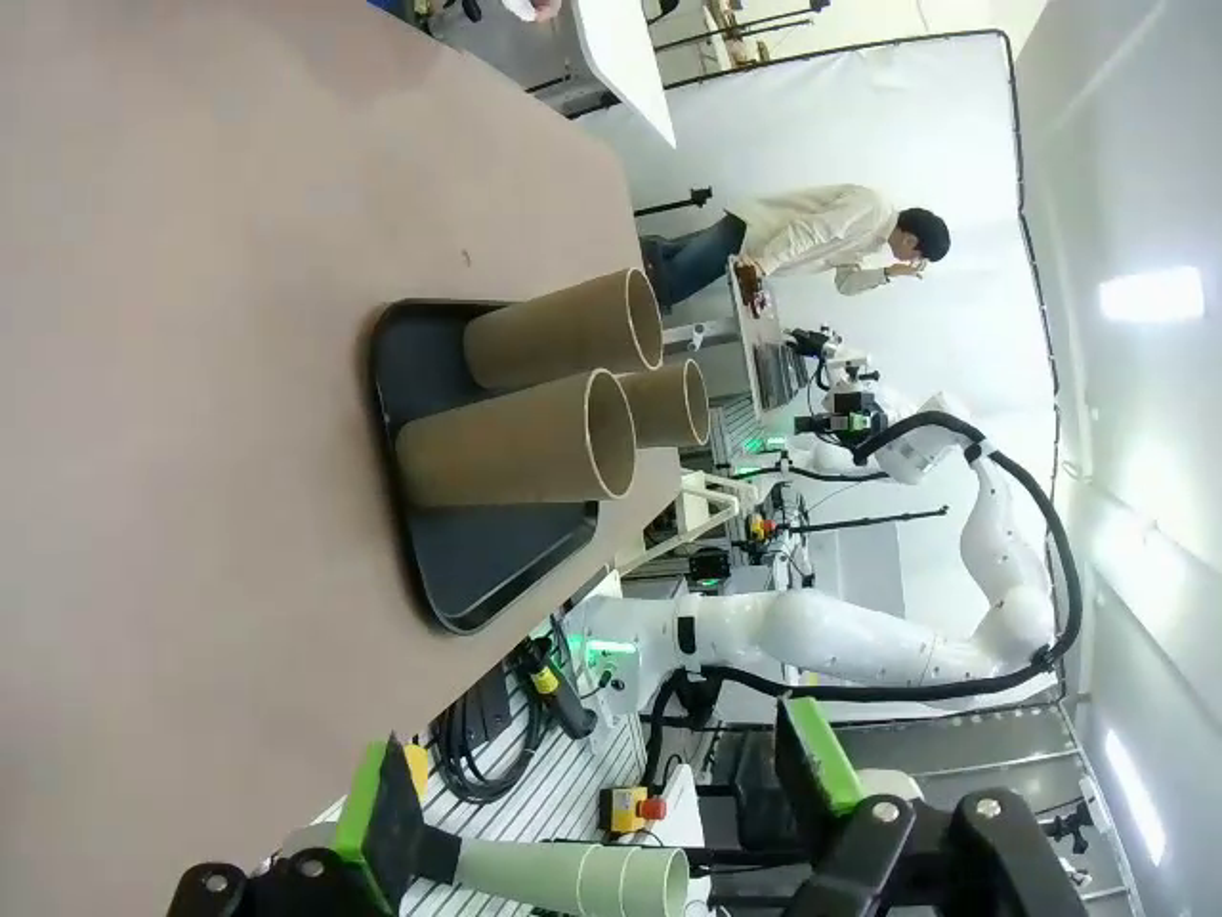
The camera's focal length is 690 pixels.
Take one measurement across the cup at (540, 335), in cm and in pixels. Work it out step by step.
Actual span ≈ 16.4 cm
Endpoints: (465, 348), (659, 315)
Span in the image = sqrt((659 - 465)^2 + (348 - 315)^2) = 197 px
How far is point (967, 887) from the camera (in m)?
0.08
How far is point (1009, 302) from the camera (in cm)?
269.7
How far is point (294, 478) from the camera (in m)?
0.38
